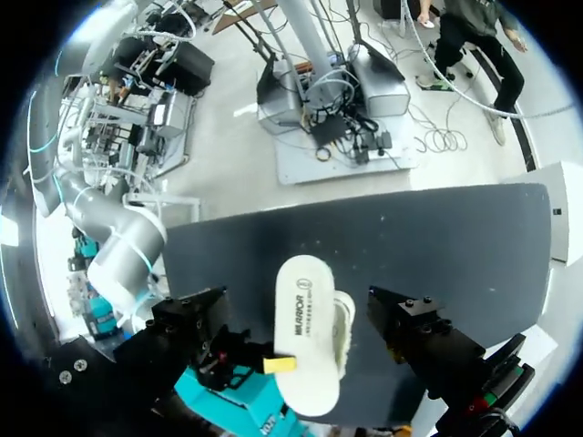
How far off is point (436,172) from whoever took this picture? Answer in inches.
Its depth is about 33.5 inches.
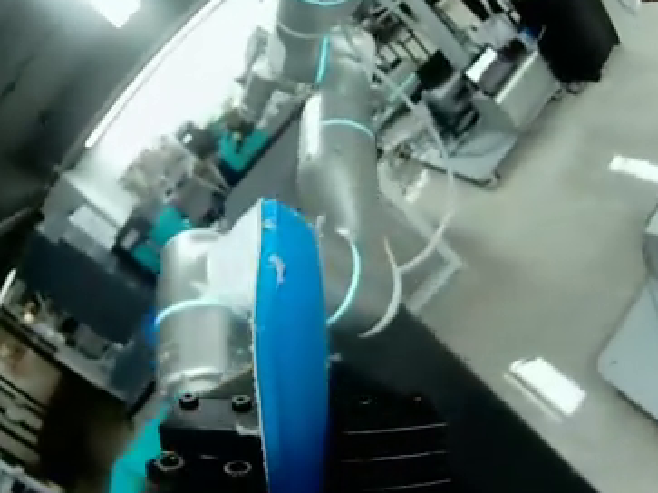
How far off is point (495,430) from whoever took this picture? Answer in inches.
Its depth is about 14.3 inches.
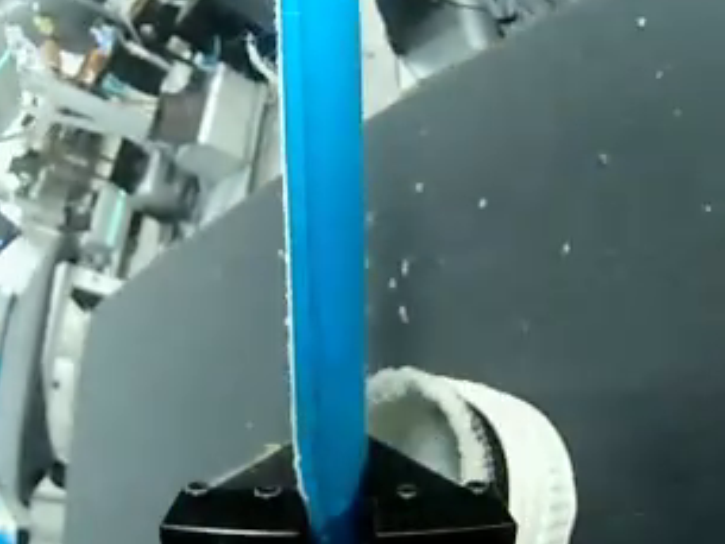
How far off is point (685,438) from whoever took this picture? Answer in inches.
Its depth is about 4.7 inches.
